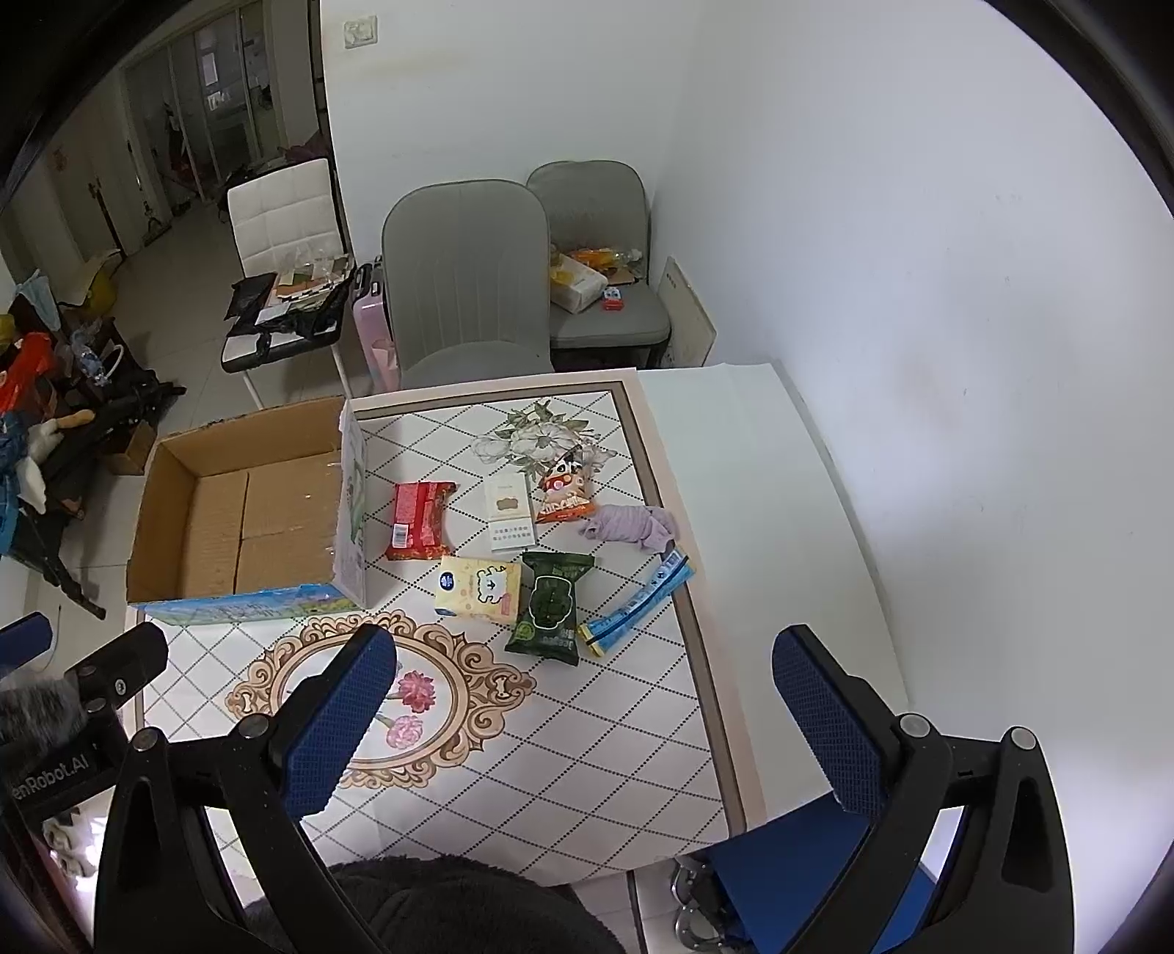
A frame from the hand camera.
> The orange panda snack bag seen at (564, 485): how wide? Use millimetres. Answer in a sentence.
The real width of the orange panda snack bag seen at (564, 485) is roughly 62 mm.
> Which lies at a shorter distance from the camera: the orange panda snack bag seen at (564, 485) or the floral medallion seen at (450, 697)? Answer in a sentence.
Of the orange panda snack bag seen at (564, 485) and the floral medallion seen at (450, 697), nearest the camera position is the floral medallion.
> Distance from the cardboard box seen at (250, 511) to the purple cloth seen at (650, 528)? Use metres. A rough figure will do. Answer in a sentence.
A straight line from the purple cloth seen at (650, 528) to the cardboard box seen at (250, 511) would be 0.58 m long.
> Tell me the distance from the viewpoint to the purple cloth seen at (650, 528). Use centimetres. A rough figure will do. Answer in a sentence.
From the lens, the purple cloth seen at (650, 528) is about 56 cm away.
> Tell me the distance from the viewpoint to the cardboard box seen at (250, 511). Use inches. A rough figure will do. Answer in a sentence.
Along the camera's viewing axis, the cardboard box seen at (250, 511) is 21 in out.
